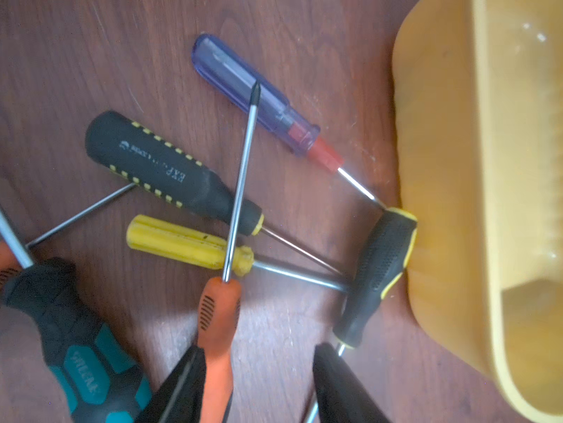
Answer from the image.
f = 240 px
> Please tell me the depth of the orange screwdriver located at <220, 319> as seen from the camera. Reply in plain English.
Looks like 11.5cm.
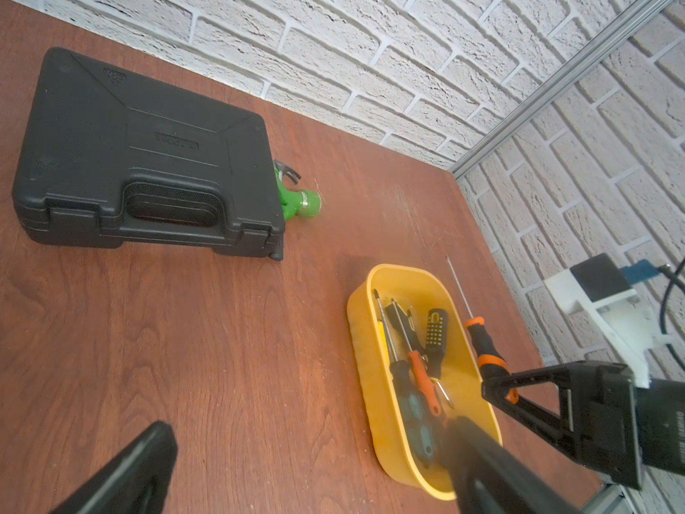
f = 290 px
> Please tell me the depth of the desktop located at <131, 355> as seen from the camera. Reply in plain English.
Looks like 23.9cm.
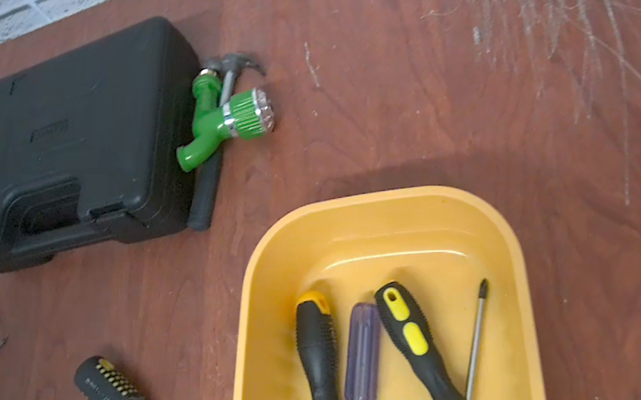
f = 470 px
> Please tell me the depth of point <277, 3> as seen from the camera. Reply in plain English.
Looks like 49.2cm.
